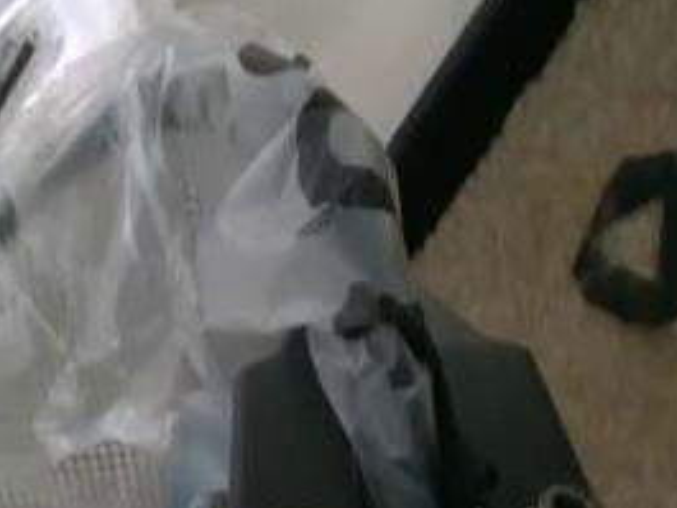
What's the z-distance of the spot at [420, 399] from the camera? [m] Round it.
Approximately 0.11 meters.
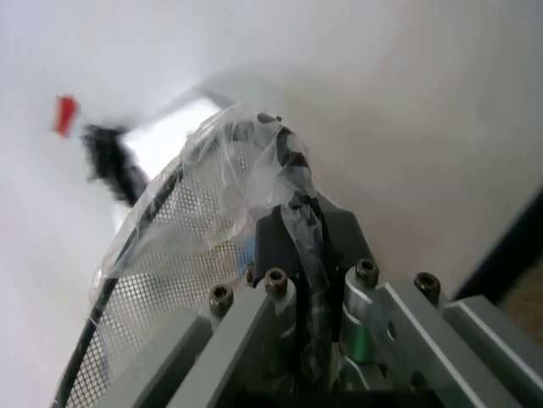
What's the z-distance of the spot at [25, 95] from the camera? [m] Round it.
Approximately 0.45 meters.
